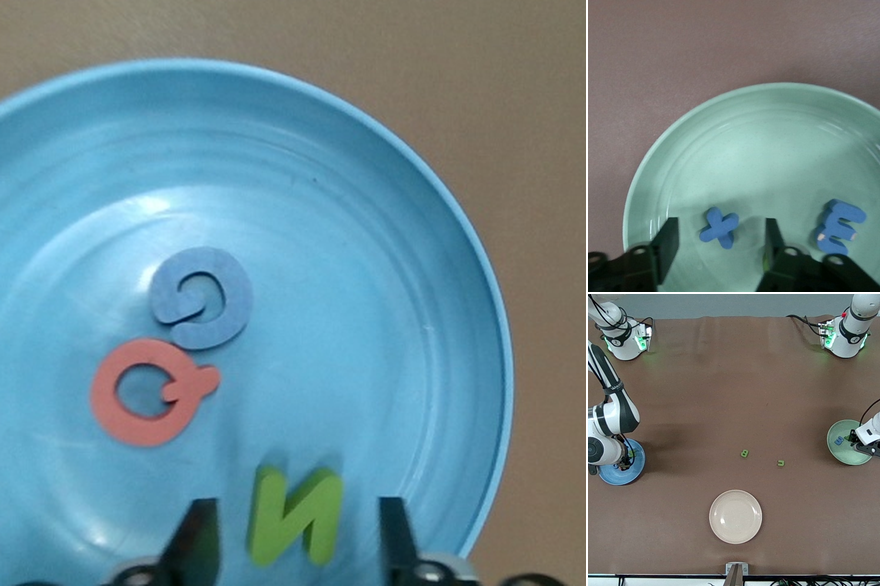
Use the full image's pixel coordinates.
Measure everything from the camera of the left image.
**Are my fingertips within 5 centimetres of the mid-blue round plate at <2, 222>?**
no

